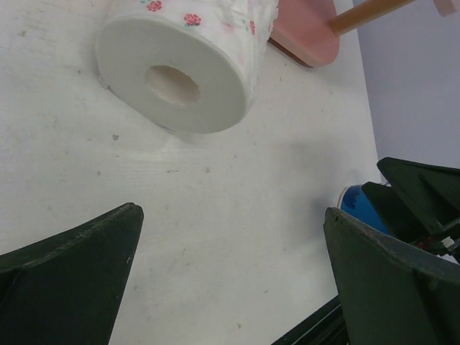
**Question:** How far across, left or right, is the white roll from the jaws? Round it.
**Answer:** Roughly 3 cm left.

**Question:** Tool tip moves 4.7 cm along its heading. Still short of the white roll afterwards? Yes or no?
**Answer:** yes

